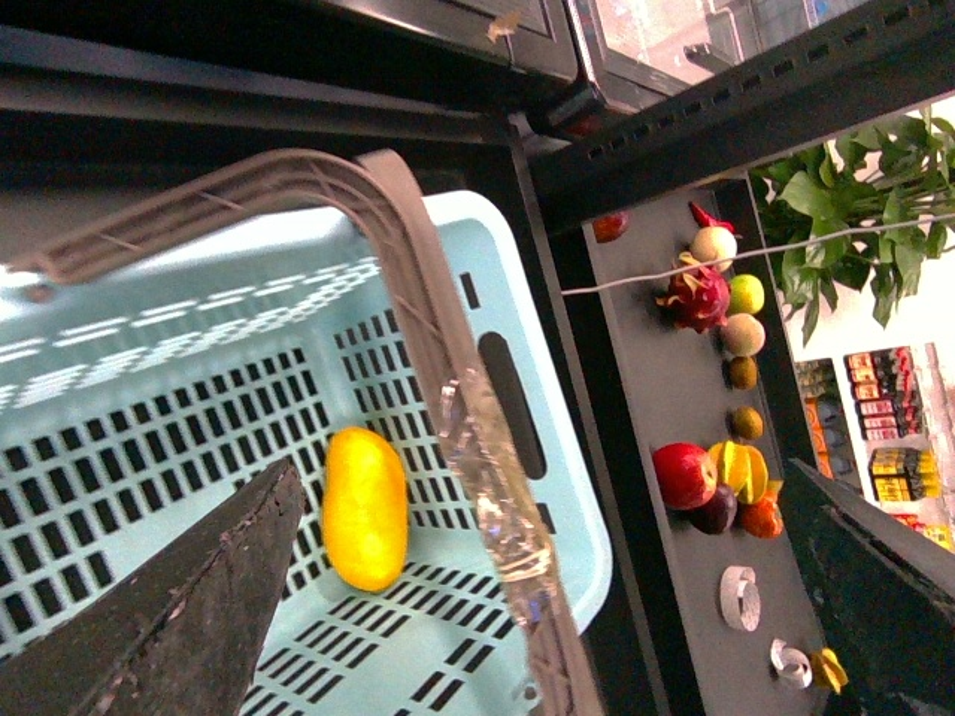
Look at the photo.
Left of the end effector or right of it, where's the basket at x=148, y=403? left
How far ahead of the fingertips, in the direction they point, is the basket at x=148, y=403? 25.2 centimeters
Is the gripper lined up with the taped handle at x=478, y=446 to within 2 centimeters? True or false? false
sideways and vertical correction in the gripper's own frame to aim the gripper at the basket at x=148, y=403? 23.0 centimeters to the left and 15.4 centimeters down
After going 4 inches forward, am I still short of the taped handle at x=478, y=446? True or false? false
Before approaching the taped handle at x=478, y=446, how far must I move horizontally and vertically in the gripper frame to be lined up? 1.0 centimeters to the left and 3.7 centimeters down
